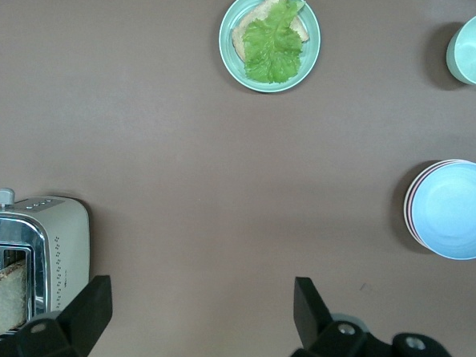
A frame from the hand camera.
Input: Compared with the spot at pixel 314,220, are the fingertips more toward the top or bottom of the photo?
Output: bottom
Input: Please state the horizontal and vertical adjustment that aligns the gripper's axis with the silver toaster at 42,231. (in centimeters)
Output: left: 27.6 centimeters, down: 5.0 centimeters
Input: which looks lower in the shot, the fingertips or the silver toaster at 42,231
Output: the fingertips
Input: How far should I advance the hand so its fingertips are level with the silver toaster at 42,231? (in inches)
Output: roughly 12.7 inches
